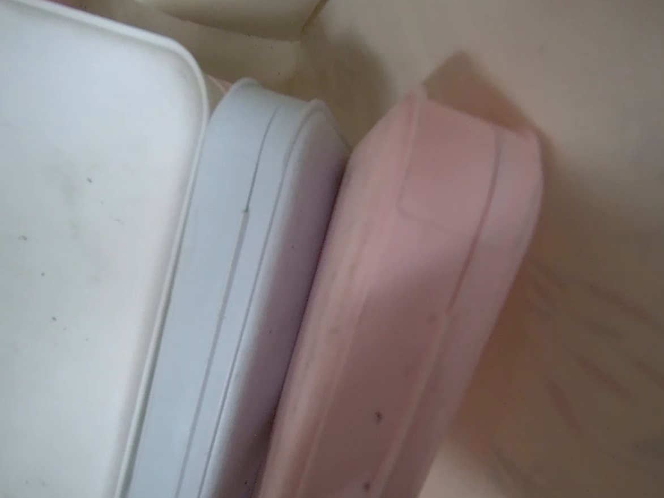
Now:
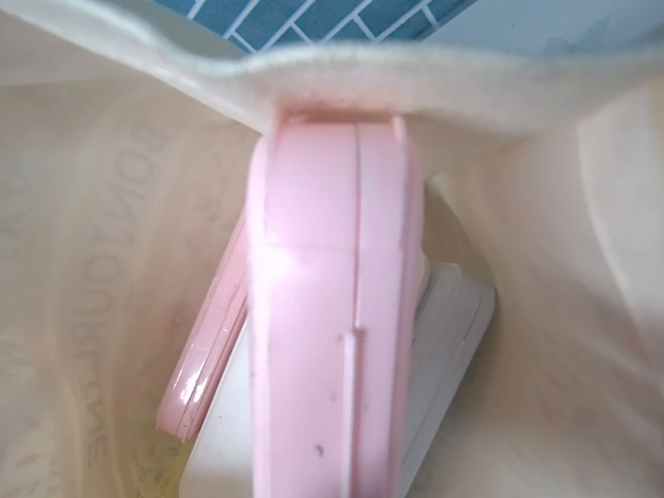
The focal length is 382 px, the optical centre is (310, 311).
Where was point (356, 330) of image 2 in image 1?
moved
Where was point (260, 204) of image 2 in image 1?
moved
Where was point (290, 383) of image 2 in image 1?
moved
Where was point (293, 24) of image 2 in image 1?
out of view
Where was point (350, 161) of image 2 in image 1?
moved
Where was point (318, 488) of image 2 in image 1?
moved
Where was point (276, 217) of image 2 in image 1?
moved
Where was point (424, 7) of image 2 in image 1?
out of view
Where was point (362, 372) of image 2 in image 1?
moved
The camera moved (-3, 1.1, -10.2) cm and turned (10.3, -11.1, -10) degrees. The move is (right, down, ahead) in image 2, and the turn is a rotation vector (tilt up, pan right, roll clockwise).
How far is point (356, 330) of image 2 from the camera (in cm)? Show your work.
Same point in image 1: it moved, so can't triangulate
Depth by eye: about 6.8 cm
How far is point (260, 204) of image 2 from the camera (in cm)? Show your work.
Same point in image 1: it moved, so can't triangulate
Depth by eye: about 6.4 cm
